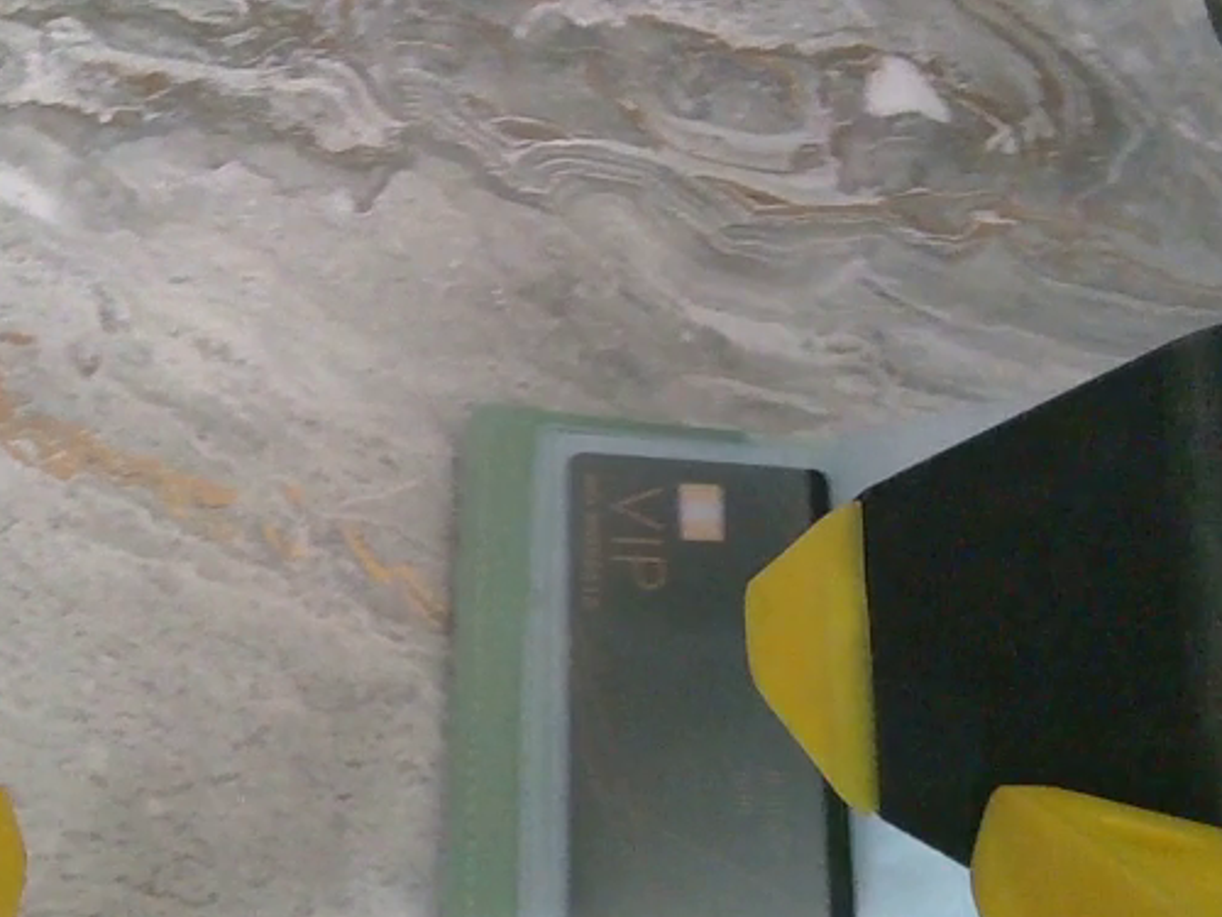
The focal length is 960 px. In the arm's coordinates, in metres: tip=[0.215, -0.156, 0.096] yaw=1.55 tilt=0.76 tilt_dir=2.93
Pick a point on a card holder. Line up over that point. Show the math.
Card holder: at (494, 698)
Going straight down, the gripper lands at: (414, 812)
Gap right in the image ≈ 0.015 m
Gap up in the image ≈ 0.020 m
Image right, in the arm's axes = (cos(yaw), sin(yaw)) = (cos(1.55), sin(1.55)) = (0.021, 1.000)
Image up, in the arm's axes = (-sin(yaw), cos(yaw)) = (-1.000, 0.021)
Move = gap right · image right + gap up · image up = 0.015 · (0.021, 1.000) + 0.020 · (-1.000, 0.021) = (-0.020, 0.015) m
Target = tip + move = (0.215, -0.156) + (-0.020, 0.015) = (0.195, -0.141) m
Length of the move = √((-0.020)² + 0.015²) = 0.025 m
Lined up already (within 0.02 m)? 0.025 ≥ 0.02, so no
